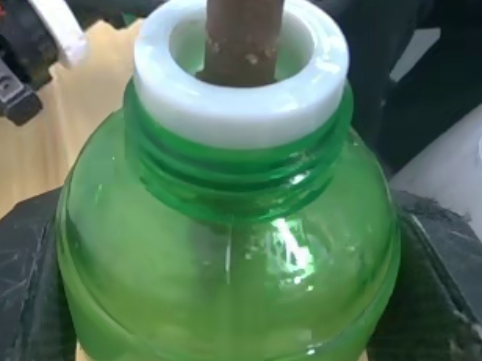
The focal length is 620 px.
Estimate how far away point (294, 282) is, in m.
0.064
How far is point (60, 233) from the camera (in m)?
0.075
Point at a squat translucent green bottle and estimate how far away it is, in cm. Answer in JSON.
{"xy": [229, 252], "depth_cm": 6.3}
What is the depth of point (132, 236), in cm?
6.6
